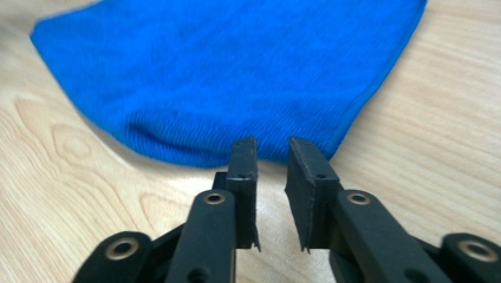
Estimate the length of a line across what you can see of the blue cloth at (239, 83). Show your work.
True size ~ 24.3 cm
Edge pixels: (59, 83), (381, 83)
Apparent size = 381 - 59 = 322 px
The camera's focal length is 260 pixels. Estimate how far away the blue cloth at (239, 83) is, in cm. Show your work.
Depth = focal length * true size / apparent size = 260 * 24.3 / 322 = 19.6 cm
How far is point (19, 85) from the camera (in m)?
0.217
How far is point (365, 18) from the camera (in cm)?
22.2
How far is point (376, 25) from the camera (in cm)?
21.4
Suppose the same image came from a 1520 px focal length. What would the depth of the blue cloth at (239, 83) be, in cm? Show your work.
Depth = focal length * true size / apparent size = 1520 * 24.3 / 322 = 114.7 cm
